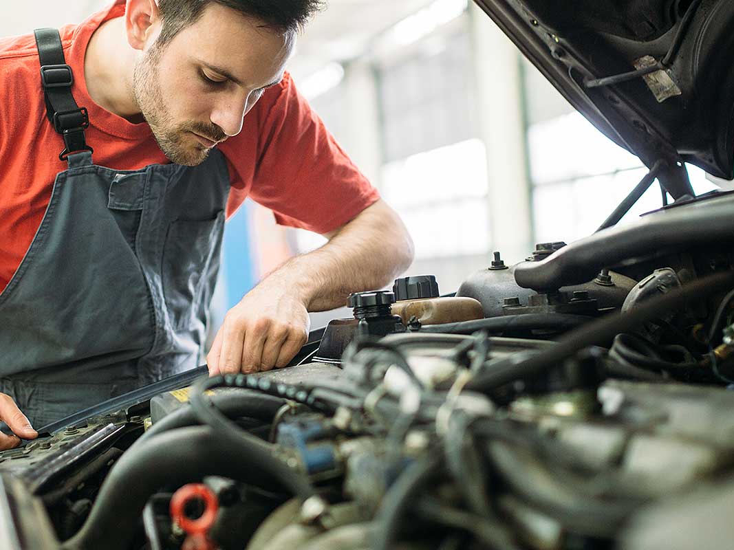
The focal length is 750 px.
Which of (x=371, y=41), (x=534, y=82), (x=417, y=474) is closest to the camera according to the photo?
(x=417, y=474)

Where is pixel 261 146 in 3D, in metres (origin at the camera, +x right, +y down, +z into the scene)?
(-0.24, -0.29, 1.67)

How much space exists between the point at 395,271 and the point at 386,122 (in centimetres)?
736

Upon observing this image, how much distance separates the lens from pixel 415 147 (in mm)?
8406

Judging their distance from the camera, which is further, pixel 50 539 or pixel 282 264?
pixel 282 264

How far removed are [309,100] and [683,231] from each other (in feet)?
31.6

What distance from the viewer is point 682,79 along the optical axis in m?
1.29

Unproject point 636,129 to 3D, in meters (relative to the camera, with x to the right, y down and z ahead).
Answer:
(0.48, -0.26, 1.41)

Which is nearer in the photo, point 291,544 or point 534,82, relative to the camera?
point 291,544

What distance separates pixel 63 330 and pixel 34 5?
21.0 ft

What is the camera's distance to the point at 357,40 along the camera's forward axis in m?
8.14

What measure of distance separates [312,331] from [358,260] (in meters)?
0.30

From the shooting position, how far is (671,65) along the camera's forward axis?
127 cm

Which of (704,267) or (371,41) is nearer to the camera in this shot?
(704,267)

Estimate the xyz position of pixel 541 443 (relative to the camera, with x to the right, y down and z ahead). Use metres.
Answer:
(0.09, 0.09, 0.41)

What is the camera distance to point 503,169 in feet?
23.4

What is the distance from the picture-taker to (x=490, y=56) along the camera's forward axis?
22.8ft

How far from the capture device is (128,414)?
0.94m

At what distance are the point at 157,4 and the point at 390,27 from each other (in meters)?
6.80

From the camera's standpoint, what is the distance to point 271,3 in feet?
4.05

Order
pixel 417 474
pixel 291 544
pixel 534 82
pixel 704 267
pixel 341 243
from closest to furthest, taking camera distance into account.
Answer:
pixel 417 474 → pixel 291 544 → pixel 704 267 → pixel 341 243 → pixel 534 82

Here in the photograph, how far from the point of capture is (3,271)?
142 cm

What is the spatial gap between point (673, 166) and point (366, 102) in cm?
776
